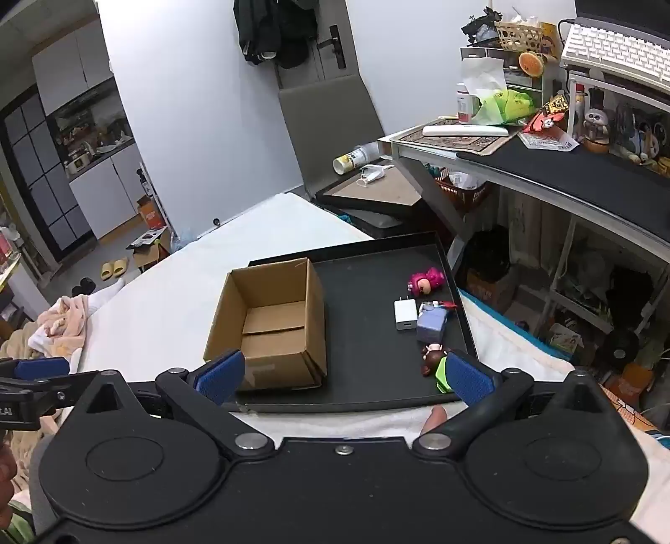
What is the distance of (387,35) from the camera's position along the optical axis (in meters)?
0.82

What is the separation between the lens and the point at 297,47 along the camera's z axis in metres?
1.15

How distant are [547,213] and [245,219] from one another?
0.81 m

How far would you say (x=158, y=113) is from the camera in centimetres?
124.6

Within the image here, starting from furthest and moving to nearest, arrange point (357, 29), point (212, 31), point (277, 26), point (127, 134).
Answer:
point (127, 134) → point (212, 31) → point (277, 26) → point (357, 29)

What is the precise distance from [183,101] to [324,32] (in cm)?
81.5

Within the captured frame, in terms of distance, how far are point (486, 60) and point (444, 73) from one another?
0.34 meters

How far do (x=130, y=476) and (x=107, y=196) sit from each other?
9.742 feet

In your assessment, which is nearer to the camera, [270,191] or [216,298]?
[216,298]

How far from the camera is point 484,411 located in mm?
66

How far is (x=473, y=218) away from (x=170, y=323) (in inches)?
31.52

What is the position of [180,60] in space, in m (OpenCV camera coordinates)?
(-0.846, -1.120, 1.165)

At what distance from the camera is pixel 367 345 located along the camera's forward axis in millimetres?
464

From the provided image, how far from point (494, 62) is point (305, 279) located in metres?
0.58

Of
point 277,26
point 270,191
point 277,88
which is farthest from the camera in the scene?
point 270,191

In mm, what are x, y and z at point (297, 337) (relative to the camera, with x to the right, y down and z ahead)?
(-74, 98, 491)

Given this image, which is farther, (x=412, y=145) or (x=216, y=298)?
(x=216, y=298)

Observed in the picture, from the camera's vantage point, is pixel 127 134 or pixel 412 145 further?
pixel 127 134

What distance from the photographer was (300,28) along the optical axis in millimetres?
1036

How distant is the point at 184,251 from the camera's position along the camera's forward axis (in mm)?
820

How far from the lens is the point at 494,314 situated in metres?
0.47

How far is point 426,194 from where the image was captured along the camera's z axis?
2.130 ft

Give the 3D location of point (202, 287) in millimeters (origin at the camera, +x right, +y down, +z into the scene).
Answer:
(-325, 25, 667)
